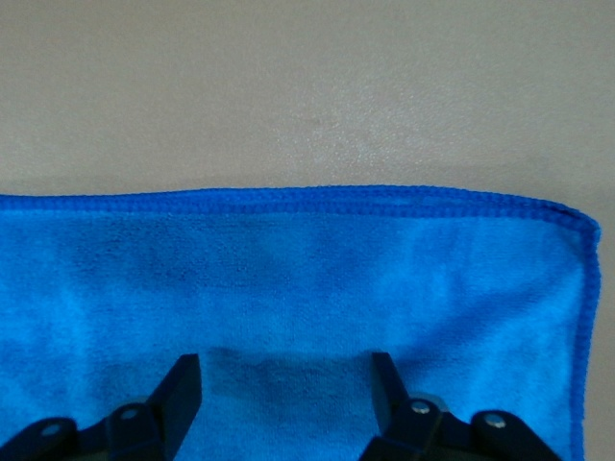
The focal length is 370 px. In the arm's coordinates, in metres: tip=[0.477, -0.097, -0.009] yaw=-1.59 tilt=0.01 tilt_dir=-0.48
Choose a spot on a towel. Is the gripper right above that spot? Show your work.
Towel: at (282, 285)
Spot straight below the gripper: (285, 367)
Offset right in the image ≈ 0.001 m
Offset up in the image ≈ 0.040 m
Image right, in the arm's axes = (cos(yaw), sin(yaw)) = (cos(-1.59), sin(-1.59)) = (-0.019, -1.000)
Image up, in the arm's axes = (-sin(yaw), cos(yaw)) = (1.000, -0.019)
Move = offset right × image right + offset up × image up = 0.001 × (-0.019, -1.000) + 0.040 × (1.000, -0.019) = (0.040, -0.002) m
Goal = tip + move = (0.477, -0.097) + (0.040, -0.002) = (0.517, -0.099) m
Length of the move = √(0.040² + (-0.002)²) = 0.040 m
Lined up (within 0.02 m)? 0.040 ≥ 0.02, so no
